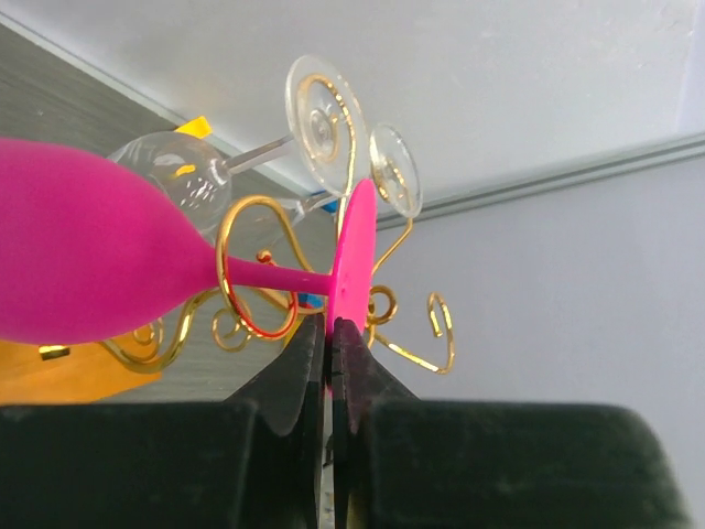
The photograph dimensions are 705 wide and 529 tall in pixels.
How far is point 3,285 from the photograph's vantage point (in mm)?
123

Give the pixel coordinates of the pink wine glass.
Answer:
(21, 236)

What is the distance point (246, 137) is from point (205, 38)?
20.2cm

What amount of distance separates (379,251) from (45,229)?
0.930 m

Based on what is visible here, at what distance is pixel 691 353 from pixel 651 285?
0.379 ft

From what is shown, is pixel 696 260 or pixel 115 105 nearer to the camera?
pixel 115 105

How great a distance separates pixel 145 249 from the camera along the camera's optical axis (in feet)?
0.444

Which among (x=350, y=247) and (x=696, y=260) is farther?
(x=696, y=260)

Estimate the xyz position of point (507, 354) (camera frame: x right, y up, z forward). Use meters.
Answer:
(0.280, -0.163, 0.874)

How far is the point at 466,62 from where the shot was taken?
1.892 ft

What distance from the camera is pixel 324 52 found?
1.776 feet

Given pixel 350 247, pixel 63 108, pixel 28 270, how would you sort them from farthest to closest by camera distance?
1. pixel 63 108
2. pixel 350 247
3. pixel 28 270

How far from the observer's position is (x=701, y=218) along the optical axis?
776 mm

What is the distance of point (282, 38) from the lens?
51.6 centimetres

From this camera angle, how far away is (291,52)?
538 millimetres

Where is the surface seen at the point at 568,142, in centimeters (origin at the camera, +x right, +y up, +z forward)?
(35.2, 19.8, 78.5)

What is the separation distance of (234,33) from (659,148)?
0.705 meters

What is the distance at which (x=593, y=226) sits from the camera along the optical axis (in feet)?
2.788
